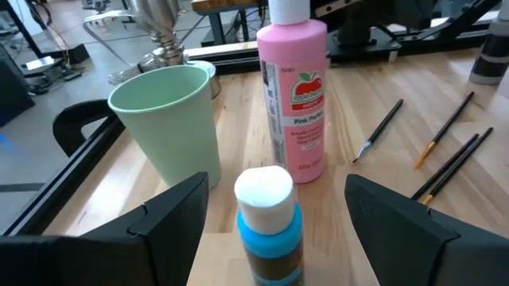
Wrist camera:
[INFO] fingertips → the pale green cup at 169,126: 12cm
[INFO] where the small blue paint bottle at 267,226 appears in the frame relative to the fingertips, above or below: below
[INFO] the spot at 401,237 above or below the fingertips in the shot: below
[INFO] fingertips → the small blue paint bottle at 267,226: 2cm
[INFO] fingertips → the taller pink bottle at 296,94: 10cm
